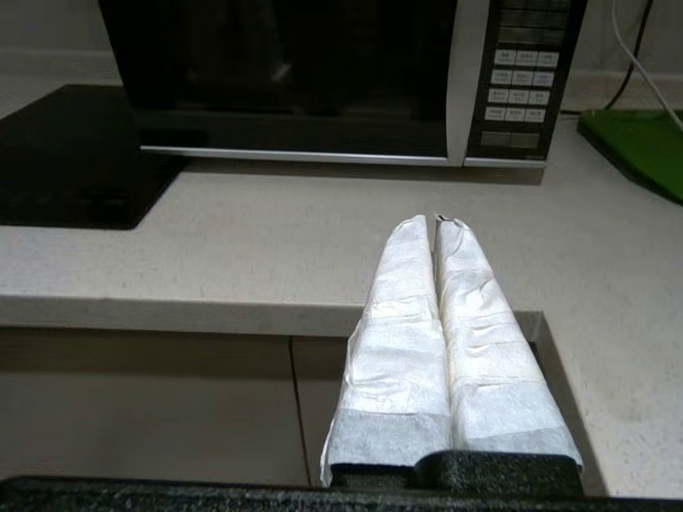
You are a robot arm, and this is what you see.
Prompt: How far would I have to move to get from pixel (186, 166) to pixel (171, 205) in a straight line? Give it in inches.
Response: About 3.4 in

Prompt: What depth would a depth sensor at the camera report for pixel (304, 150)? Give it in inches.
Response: About 21.5 in

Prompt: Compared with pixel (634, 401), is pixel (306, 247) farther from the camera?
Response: Yes

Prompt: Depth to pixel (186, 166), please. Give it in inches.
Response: About 23.2 in

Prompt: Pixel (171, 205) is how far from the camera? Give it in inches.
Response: About 20.6 in

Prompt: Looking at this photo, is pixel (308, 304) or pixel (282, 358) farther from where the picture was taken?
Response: Pixel (282, 358)

